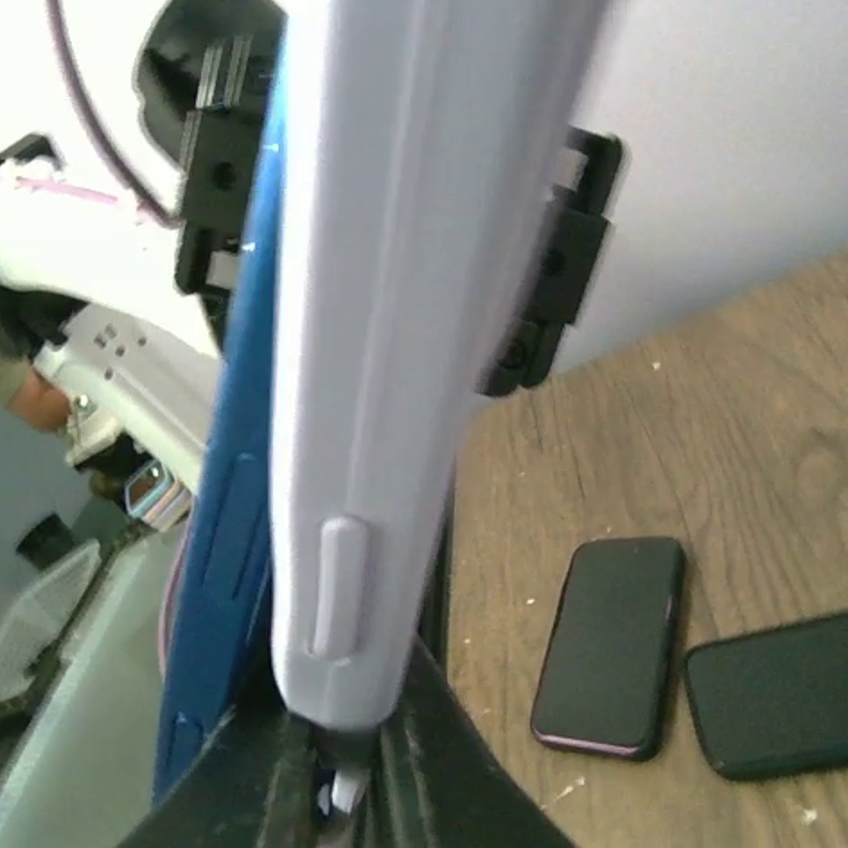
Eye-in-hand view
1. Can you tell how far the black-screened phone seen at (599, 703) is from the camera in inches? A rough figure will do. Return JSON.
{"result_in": 16}
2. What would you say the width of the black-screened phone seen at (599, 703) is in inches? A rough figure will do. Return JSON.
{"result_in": 3}
